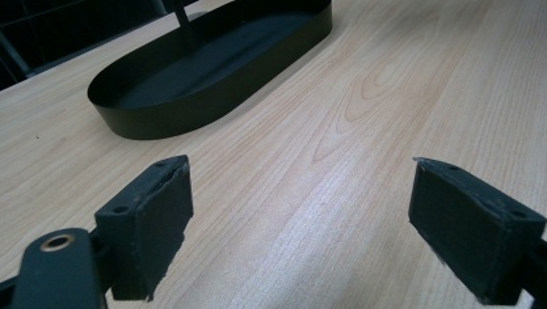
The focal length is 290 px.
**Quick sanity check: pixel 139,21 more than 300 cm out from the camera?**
No.

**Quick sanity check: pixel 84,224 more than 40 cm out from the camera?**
No.

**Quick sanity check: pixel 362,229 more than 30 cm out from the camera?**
No.

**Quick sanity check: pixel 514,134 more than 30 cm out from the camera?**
No.

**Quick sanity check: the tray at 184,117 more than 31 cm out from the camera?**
No.

